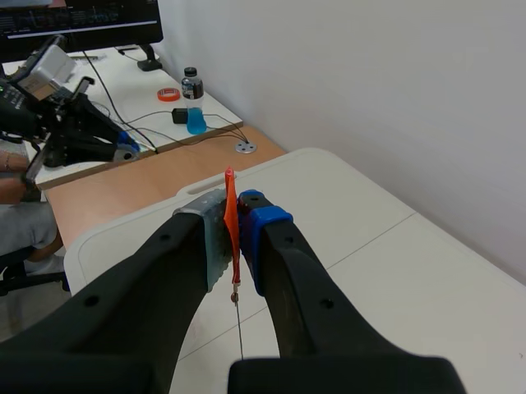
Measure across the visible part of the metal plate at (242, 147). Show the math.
Real size ≈ 7.2 cm
Edge pixels: (235, 147), (256, 147)
Size in the image = 256 − 235 = 21 px
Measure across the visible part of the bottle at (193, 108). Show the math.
Real size ≈ 22.4 cm
Edge pixels: (190, 67), (196, 134)
Size in the image = √((196 − 190)² + (134 − 67)²) = 67 px
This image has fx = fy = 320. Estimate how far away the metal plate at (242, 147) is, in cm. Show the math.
Distance = focal length × real size / size in the image = 320 × 7.2 / 21 = 109.7 cm
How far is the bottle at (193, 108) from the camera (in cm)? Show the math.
Distance = focal length × real size / size in the image = 320 × 22.4 / 67 = 107.0 cm
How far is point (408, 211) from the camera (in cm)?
58.7
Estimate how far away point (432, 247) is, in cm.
52.4
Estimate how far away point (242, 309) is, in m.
0.433
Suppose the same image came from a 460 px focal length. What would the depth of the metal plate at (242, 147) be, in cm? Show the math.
Distance = focal length × real size / size in the image = 460 × 7.2 / 21 = 157.7 cm
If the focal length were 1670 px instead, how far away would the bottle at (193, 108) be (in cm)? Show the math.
Distance = focal length × real size / size in the image = 1670 × 22.4 / 67 = 558.3 cm
